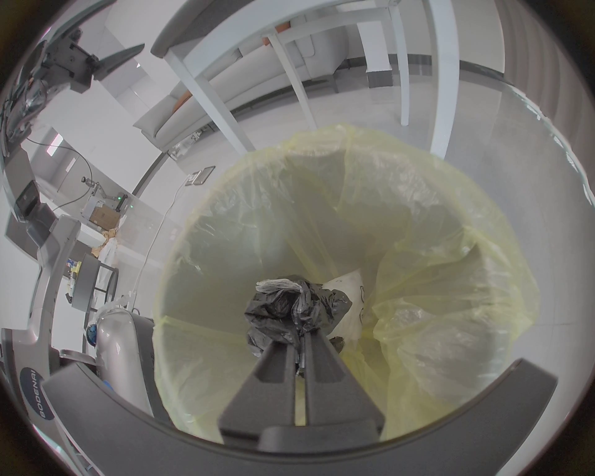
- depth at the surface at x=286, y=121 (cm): 74.2
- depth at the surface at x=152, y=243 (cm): 77.0
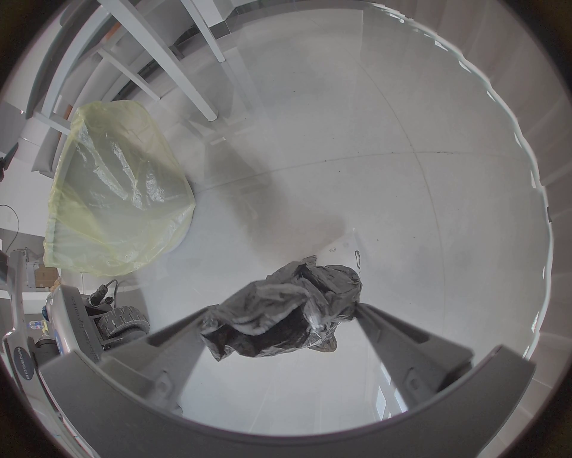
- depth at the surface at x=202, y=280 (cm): 26.4
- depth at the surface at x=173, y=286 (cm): 27.6
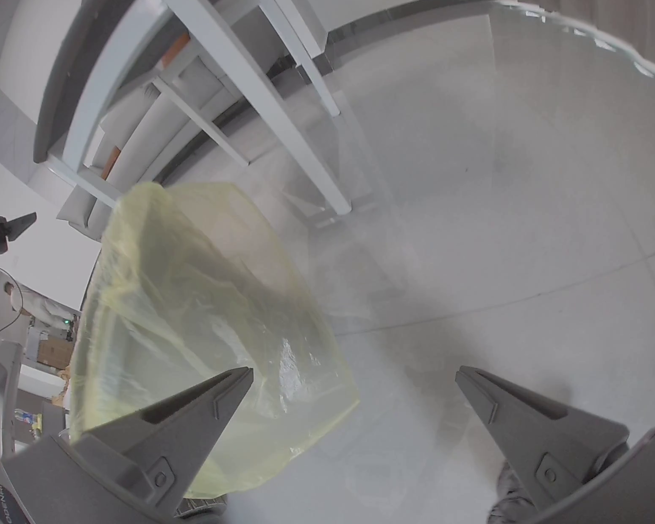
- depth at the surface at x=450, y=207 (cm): 27.2
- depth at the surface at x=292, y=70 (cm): 118.9
